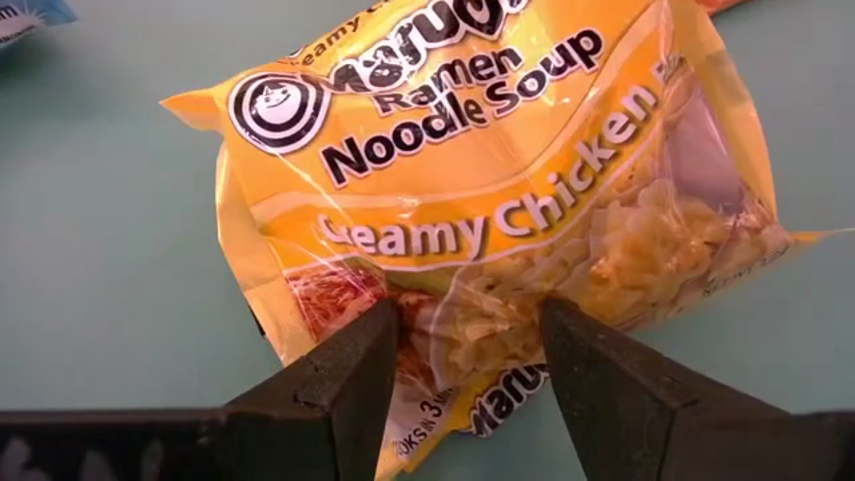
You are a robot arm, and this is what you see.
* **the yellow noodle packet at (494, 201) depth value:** 8.8 cm
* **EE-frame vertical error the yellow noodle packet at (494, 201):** up 3.4 cm
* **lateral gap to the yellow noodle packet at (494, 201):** right 0.3 cm
